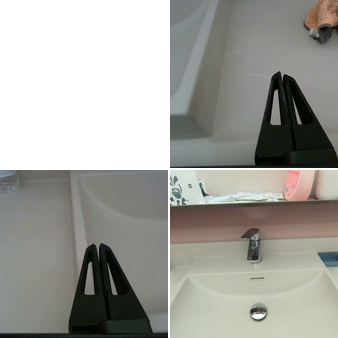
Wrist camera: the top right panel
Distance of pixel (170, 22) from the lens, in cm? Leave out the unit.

35.9

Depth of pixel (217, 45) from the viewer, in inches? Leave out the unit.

9.4

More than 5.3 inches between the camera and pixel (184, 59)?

Yes

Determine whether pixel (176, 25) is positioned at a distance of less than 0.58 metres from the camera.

Yes

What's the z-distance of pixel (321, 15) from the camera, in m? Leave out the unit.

0.239

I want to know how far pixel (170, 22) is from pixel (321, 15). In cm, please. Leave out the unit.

32.2

